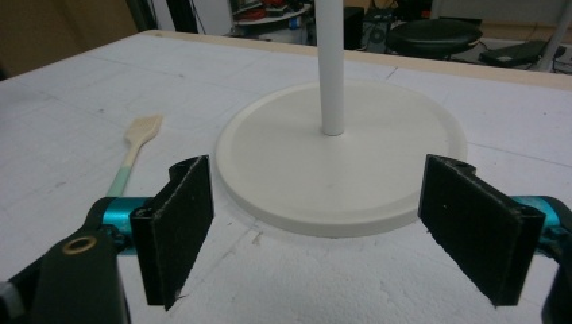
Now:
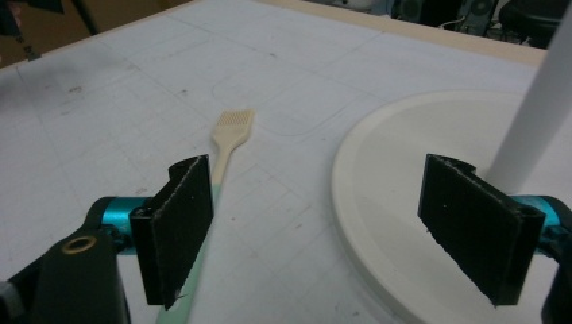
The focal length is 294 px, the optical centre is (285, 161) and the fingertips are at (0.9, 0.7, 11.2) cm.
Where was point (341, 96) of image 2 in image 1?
[234, 97]
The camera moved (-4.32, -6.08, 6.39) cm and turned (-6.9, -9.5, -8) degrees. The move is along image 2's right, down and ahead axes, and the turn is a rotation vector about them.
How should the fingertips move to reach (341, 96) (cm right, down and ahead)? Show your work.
Match in image 1: (234, 97)
Lens distortion: small
With the camera's turn undone = (234, 97) rotated by (6.9, 9.5, 8) degrees = (294, 57)
Shift in x = 294 - 341 = -47 px
Pixels from centre = 294 - 285 = 9 px
Depth = (focal length * move right - pixels from centre * move ahead) / shift = (294 * (-4.32) - 9 * 6.39) / (-47) = (-1270.08 - 57.51) / (-47) = -1327.59 / (-47) = 28.2 cm
Right of the camera = (x - centre x) * depth / focal length = (341 - 285) * 28.2 / 294 = 5.4 cm
Down from the camera = (y - centre y) * depth / focal length = (96 - 161) * 28.2 / 294 = -6.2 cm
From the fingertips = (right, down, depth) - fingertips = (5.4, -6.2, 28.2) - (0.9, 0.7, 11.2) = (4.5, -6.9, 17.0) cm
Between the fingers? no
